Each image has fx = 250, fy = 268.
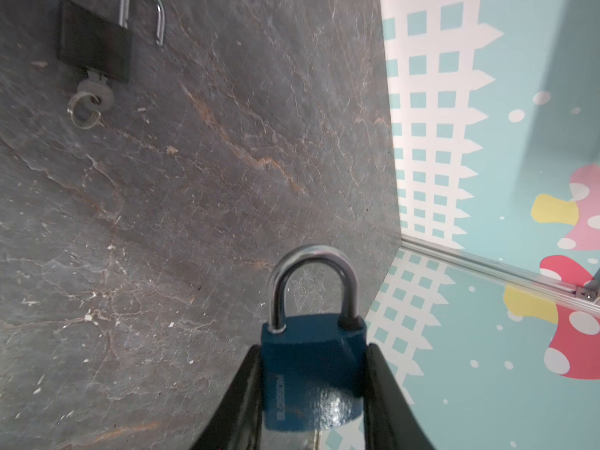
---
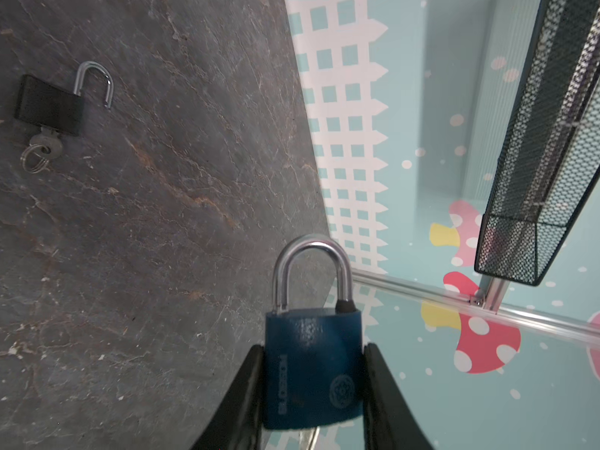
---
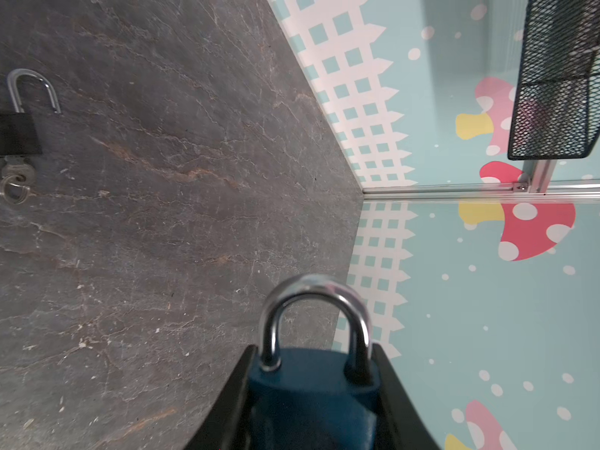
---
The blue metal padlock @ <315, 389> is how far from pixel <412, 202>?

784 mm

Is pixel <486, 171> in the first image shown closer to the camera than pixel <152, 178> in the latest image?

no

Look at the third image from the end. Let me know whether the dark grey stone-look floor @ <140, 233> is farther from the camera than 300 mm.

no

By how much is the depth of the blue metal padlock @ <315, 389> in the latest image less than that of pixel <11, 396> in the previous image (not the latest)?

125 mm

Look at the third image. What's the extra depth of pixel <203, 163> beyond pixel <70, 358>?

94 mm

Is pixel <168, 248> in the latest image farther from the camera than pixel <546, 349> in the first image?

no

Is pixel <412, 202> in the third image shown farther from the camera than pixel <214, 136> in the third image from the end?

yes

